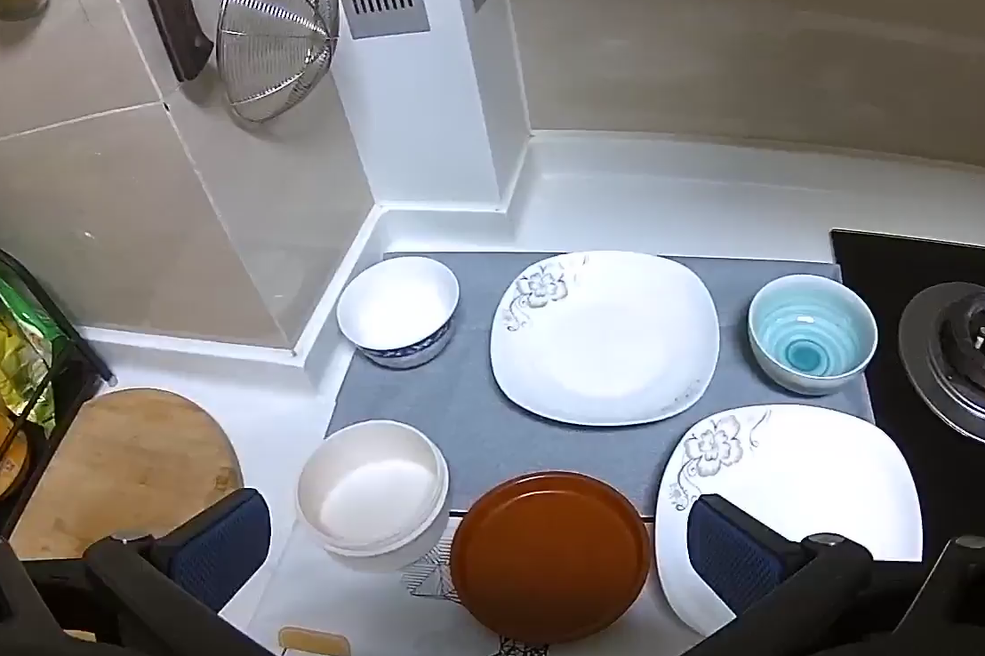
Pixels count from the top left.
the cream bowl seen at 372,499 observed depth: 54 cm
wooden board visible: yes
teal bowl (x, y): 811,332
